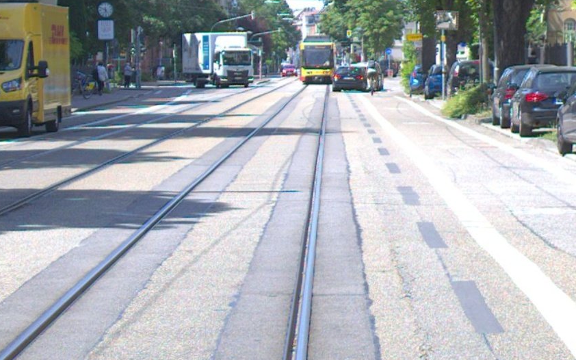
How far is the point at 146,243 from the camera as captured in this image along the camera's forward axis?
18925 mm

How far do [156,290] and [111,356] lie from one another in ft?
10.9

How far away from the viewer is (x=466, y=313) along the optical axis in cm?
1385

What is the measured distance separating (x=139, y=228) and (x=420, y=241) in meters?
2.72

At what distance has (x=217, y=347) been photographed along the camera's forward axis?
40.0ft

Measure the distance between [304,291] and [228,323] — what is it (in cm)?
179

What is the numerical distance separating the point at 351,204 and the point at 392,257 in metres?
6.20

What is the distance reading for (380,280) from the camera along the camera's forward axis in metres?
15.9

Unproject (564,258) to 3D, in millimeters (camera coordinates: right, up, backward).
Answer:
(2126, -596, -18004)

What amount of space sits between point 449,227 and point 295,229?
5.47 ft

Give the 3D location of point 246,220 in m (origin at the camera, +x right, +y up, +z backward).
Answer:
(-0.38, -0.36, -21.62)

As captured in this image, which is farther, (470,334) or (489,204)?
(489,204)

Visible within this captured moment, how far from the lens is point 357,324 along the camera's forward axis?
13.2m

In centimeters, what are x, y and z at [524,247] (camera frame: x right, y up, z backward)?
(193, -55, -1913)

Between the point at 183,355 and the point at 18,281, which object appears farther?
the point at 18,281

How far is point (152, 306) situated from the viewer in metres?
14.3

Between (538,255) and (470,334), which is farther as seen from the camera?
(538,255)

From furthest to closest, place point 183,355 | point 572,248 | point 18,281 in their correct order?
point 572,248
point 18,281
point 183,355

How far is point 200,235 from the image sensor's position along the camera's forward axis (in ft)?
64.5

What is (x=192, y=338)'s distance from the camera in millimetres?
12631

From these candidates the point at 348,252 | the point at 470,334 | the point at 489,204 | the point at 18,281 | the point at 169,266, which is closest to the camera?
the point at 470,334

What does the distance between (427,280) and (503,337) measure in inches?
131

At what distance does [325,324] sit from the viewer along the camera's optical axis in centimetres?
1321
